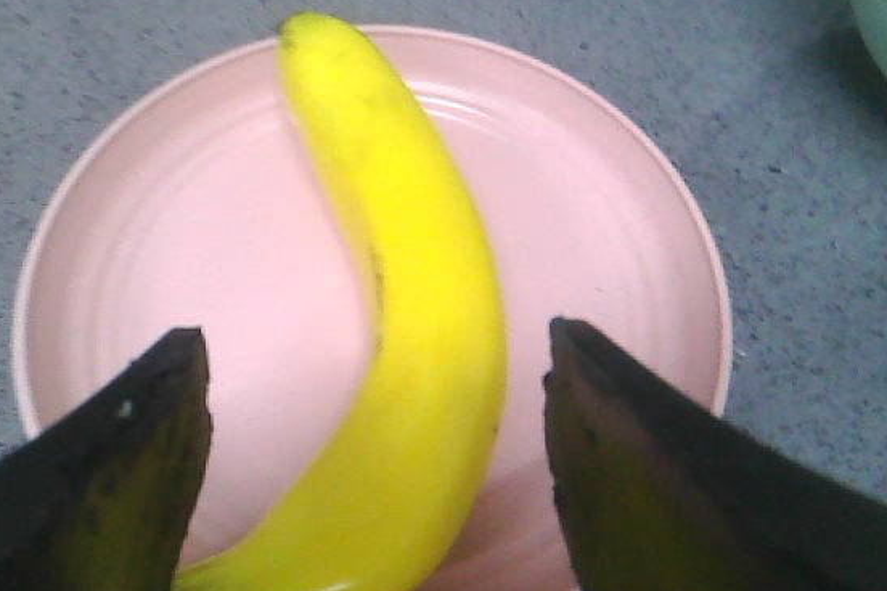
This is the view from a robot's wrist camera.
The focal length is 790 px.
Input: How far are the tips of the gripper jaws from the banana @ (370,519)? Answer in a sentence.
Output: The gap is 6.9 cm.
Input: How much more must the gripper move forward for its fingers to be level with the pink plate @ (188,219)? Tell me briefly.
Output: Around 14.6 cm forward.
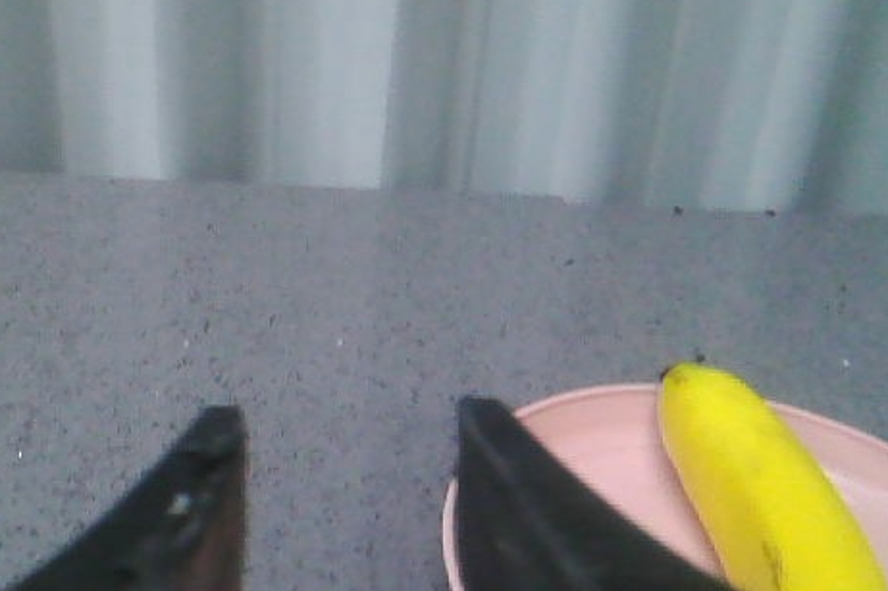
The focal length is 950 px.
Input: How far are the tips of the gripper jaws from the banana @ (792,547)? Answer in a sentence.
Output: The gap is 22.2 cm.
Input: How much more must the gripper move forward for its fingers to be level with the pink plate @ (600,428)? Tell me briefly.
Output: Around 23.5 cm forward.
